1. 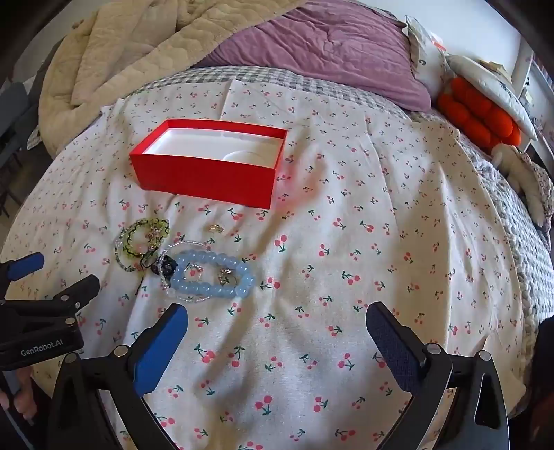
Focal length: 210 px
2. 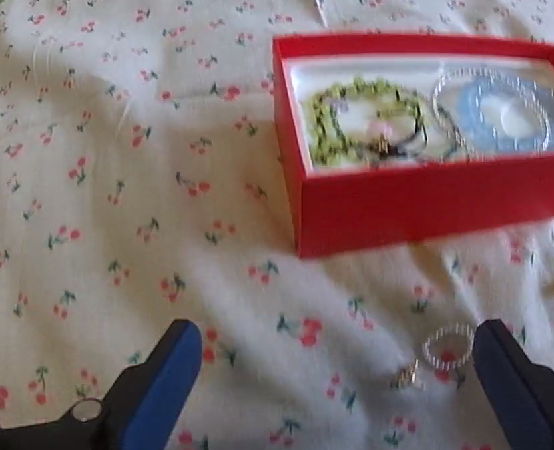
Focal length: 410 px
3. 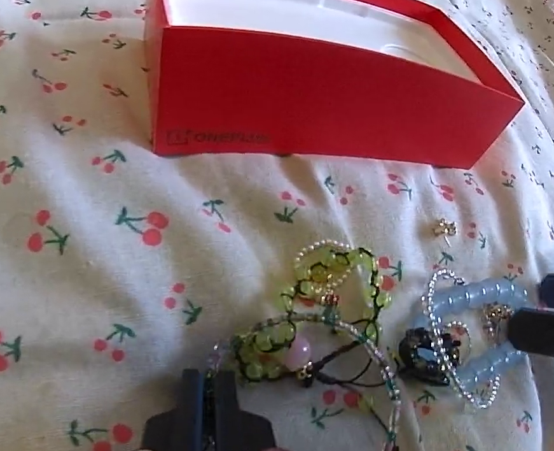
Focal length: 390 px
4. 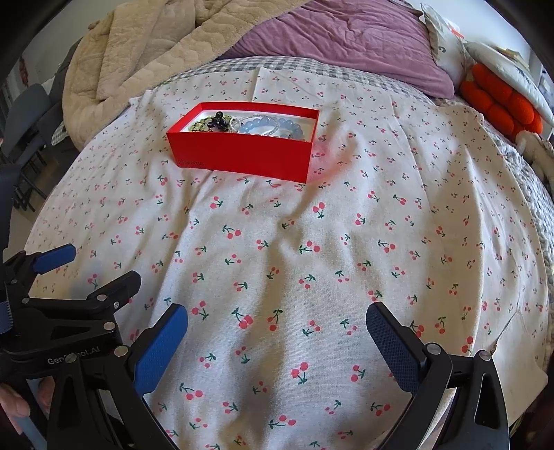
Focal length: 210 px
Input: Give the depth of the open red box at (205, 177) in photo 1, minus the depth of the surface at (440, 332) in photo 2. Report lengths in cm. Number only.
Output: 4.9
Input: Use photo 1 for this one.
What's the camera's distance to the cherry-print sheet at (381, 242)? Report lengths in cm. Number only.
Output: 22.8
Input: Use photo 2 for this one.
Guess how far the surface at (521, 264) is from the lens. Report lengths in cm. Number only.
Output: 17.1
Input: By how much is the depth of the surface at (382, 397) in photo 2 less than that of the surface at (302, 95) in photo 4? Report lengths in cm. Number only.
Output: 19.1
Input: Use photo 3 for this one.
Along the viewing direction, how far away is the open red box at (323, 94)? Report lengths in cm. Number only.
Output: 14.3
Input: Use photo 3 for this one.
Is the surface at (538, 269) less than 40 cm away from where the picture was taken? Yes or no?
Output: Yes
